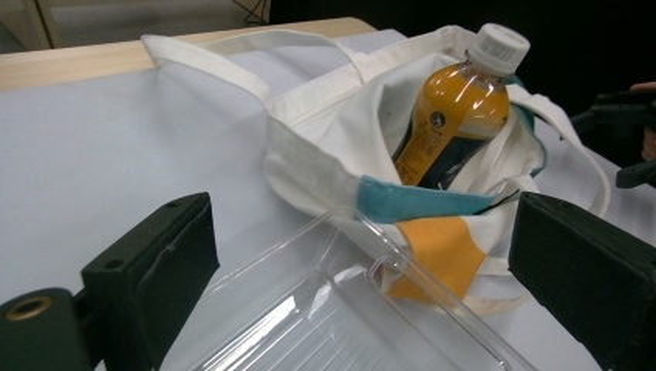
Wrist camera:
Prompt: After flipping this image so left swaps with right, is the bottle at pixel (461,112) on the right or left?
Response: left

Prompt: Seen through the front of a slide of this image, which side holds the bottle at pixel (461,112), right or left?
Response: right

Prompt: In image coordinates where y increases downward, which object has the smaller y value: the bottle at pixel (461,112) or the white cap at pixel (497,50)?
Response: the white cap

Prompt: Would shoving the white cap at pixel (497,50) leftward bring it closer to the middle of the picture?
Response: yes

